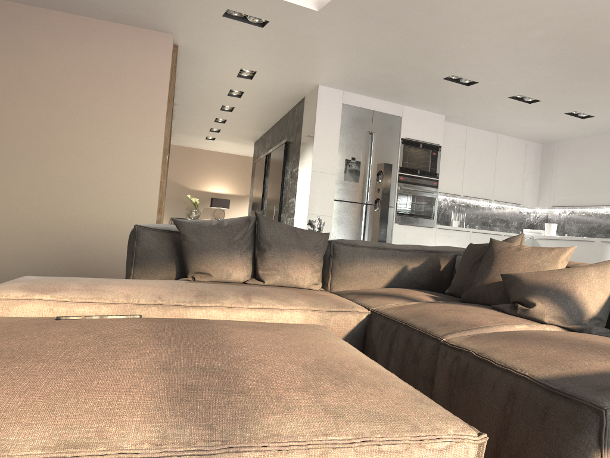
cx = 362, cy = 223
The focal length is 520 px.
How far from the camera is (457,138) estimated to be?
7.60 m

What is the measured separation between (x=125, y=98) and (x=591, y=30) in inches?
160

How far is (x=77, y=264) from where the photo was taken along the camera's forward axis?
4.70 m

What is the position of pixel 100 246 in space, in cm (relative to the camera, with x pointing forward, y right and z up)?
(477, -239, -21)

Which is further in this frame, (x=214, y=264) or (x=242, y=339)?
(x=214, y=264)

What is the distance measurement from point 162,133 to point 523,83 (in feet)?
12.2

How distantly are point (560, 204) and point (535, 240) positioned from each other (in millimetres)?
682

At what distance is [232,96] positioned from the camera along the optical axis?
713 centimetres

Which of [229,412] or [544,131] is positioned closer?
[229,412]

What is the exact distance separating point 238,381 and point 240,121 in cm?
823

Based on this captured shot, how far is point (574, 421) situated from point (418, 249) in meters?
2.17

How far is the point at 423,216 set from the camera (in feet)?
23.0

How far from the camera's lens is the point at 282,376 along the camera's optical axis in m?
1.00

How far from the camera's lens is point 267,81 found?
6293 mm

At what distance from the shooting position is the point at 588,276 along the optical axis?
2057 mm

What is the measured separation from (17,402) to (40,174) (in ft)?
14.9

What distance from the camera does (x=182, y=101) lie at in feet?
25.0

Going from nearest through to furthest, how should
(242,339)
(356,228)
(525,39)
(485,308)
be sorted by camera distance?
(242,339) → (485,308) → (525,39) → (356,228)

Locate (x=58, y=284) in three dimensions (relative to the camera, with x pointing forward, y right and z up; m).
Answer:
(2.13, -1.24, -0.25)

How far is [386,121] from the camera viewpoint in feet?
22.0

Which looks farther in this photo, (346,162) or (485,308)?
(346,162)

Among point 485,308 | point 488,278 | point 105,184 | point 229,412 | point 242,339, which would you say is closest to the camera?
point 229,412

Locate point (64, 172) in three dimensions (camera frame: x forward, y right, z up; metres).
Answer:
(4.67, -2.65, 0.46)
